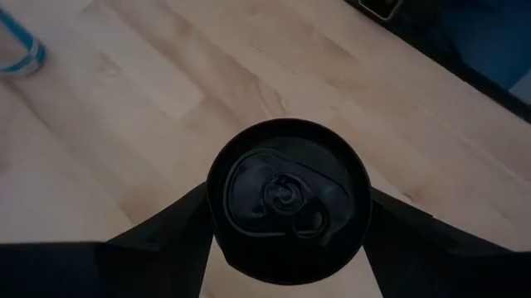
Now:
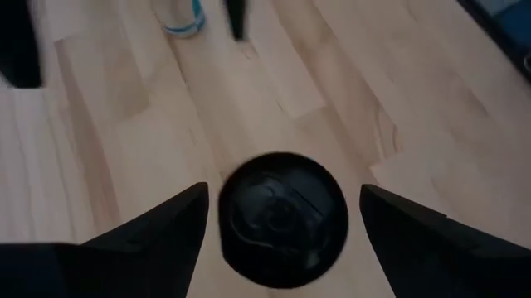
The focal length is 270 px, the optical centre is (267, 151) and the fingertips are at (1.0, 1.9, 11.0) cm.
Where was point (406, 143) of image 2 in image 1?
[293, 105]
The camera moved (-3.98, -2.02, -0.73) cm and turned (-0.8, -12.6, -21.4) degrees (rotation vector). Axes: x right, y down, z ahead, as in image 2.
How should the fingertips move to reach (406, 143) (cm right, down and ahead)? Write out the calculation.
In image 1: (293, 105)
Lens distortion: small
Corrected for the turn = (293, 105) rotated by (0.8, 12.6, 21.4) degrees = (371, 123)
Shift in x = 371 − 406 = -35 px
Pixels from centre = 371 − 267 = 104 px
Depth = (focal length × move right − pixels from centre × move ahead) ÷ shift = (270 × (-3.98) − 104 × (-0.73)) ÷ (-35) = (-1074.6 − (-75.92)) ÷ (-35) = -998.68 ÷ (-35) = 28.5 cm
Right of the camera = (x − centre x) × depth ÷ focal length = (406 − 267) × 28.5 ÷ 270 = 14.7 cm
Down from the camera = (y − centre y) × depth ÷ focal length = (143 − 151) × 28.5 ÷ 270 = -0.8 cm
Offset = (right, down, depth) − fingertips = (14.7, -0.8, 28.5) − (1.0, 1.9, 11.0) = (13.7, -2.7, 17.5) cm
Would the fingertips close on that exact spot? no
